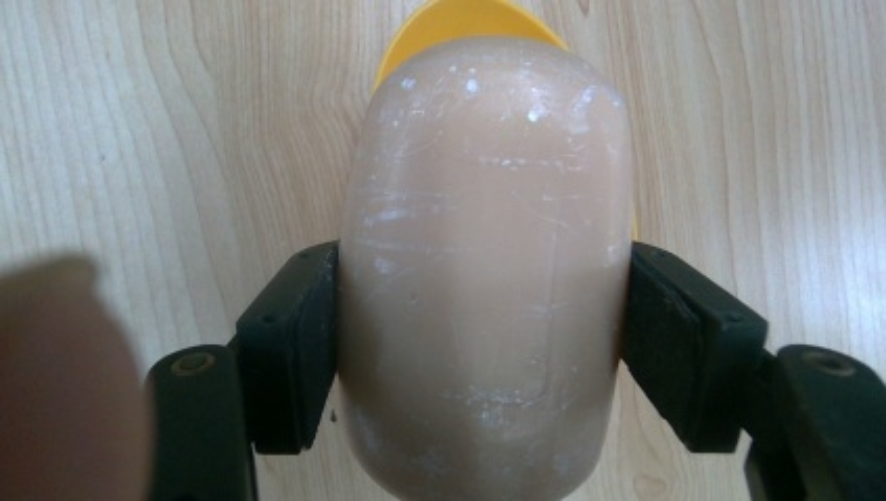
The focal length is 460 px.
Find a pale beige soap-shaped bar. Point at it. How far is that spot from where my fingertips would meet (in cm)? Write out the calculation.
Where the fingertips would meet: pixel (478, 276), depth: about 11.2 cm
Pale beige soap-shaped bar: pixel (487, 228), depth: about 7.5 cm
Forward = object depth - fingertip depth = 7.5 - 11.2 = -3.7 cm
Right of the fingertips: about -0.1 cm
Down from the fingertips: about -1.0 cm
Distance = sqrt(forward^2 + right^2 + down^2) = sqrt((-3.7)^2 + (-0.1)^2 + (-1.0)^2) = 3.8 cm
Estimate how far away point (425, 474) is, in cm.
8.0
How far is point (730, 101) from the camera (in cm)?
19.8
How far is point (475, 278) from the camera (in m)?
0.076
